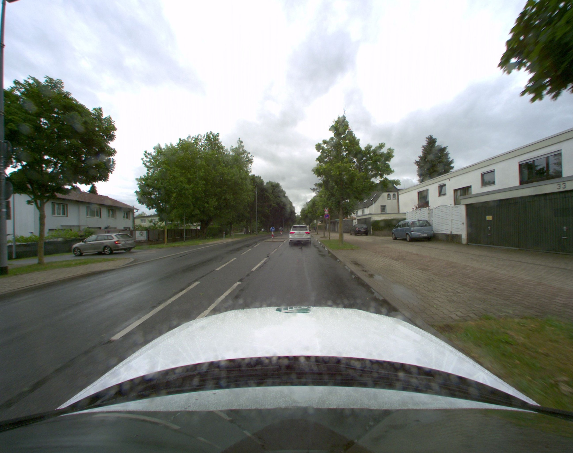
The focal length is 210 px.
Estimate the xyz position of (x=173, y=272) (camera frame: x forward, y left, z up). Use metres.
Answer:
(7.15, 3.91, -1.57)

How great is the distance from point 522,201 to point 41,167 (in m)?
21.3

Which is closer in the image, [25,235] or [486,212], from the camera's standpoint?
[486,212]

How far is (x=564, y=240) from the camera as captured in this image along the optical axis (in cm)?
789

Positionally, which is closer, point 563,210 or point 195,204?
point 563,210

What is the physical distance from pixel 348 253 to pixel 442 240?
8358mm

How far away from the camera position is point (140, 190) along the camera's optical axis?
58.2 feet

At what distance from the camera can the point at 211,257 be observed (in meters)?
10.3

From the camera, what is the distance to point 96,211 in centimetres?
3156

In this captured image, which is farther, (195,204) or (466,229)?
(195,204)

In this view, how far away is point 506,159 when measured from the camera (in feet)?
53.2

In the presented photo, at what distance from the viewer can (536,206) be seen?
28.9ft

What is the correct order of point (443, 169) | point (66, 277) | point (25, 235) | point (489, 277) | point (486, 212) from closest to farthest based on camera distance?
point (489, 277) → point (66, 277) → point (486, 212) → point (25, 235) → point (443, 169)

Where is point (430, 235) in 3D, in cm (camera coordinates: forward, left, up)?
(1507, -982, -71)

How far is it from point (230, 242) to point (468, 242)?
1792 centimetres

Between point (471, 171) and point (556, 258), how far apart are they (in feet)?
52.1

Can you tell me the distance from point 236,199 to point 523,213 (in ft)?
86.7

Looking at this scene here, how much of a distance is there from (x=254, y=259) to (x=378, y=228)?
2149 cm

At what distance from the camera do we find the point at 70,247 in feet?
69.4

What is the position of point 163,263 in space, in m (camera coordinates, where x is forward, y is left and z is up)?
(8.66, 5.12, -1.54)

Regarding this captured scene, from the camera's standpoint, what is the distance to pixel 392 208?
47005 millimetres

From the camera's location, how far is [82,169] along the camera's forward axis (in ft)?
31.1

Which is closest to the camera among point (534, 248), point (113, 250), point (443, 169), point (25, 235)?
point (534, 248)
